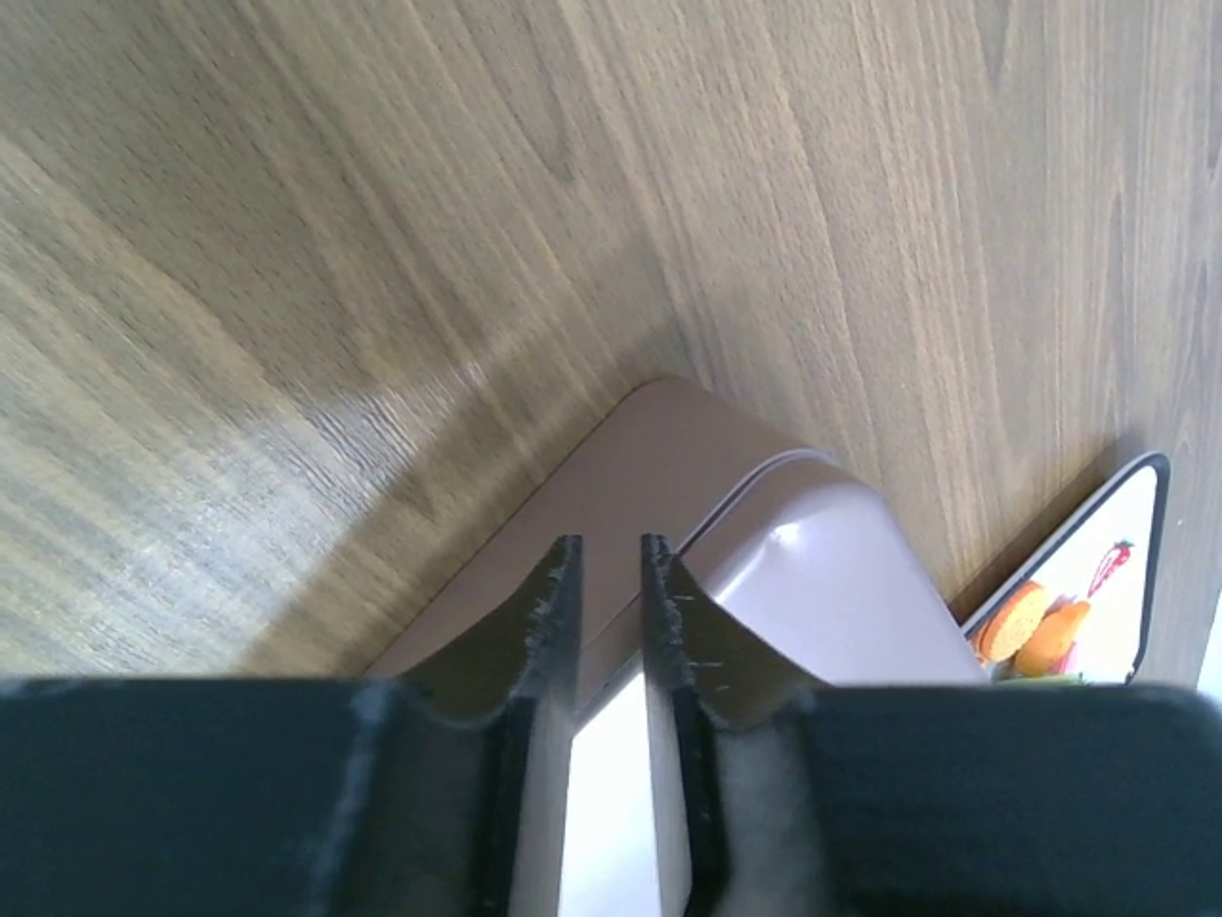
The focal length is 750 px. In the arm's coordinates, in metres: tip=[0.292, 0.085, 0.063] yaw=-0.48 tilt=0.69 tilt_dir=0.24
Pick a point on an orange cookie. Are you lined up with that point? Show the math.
Orange cookie: pixel (1020, 616)
Going straight down, the gripper lands at: (497, 456)
Error right in the image ~ 0.276 m
Error up in the image ~ -0.157 m
Image right, in the arm's axes = (cos(yaw), sin(yaw)) = (cos(-0.48), sin(-0.48)) = (0.887, -0.462)
Image up, in the arm's axes = (-sin(yaw), cos(yaw)) = (0.462, 0.887)
Move = error right * image right + error up * image up = 0.276 * (0.887, -0.462) + (-0.157) * (0.462, 0.887) = (0.172, -0.267) m
Goal = tip + move = (0.292, 0.085) + (0.172, -0.267) = (0.464, -0.182) m
Distance to move = sqrt(0.172**2 + (-0.267)**2) = 0.318 m
Lined up (within 0.02 m)? 0.318 >= 0.02, so no
